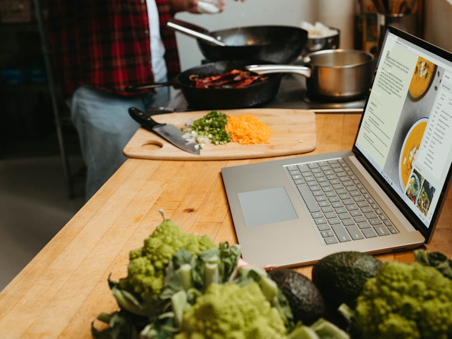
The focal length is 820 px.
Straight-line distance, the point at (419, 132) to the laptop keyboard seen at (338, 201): 0.18 metres.
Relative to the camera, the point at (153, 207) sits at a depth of 1.35 metres.
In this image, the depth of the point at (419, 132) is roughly 1.22 metres.
